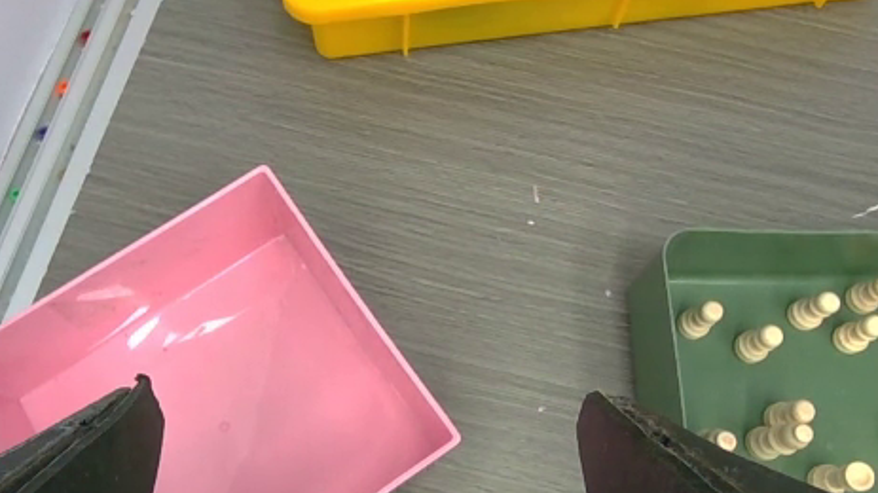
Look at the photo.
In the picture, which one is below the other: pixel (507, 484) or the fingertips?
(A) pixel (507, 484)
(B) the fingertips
A
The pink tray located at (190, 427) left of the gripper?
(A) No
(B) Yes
B
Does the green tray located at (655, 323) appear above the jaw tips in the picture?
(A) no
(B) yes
B
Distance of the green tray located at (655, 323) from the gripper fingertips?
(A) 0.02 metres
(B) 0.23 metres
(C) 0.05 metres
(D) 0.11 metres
B
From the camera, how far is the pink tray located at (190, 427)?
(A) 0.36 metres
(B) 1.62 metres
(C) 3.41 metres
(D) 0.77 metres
A
